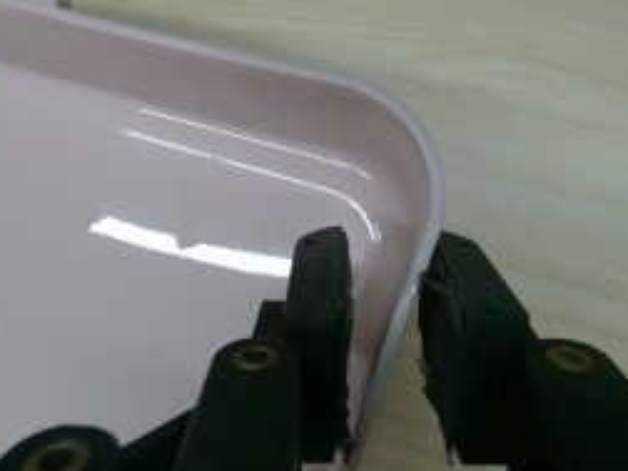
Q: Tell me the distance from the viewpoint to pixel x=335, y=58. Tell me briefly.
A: Estimated at 20.6 centimeters.
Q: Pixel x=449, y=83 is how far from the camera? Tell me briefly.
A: Estimated at 19.5 centimeters.
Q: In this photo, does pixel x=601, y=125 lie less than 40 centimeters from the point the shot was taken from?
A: Yep
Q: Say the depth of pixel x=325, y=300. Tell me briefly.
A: Somewhere near 8.3 centimeters.
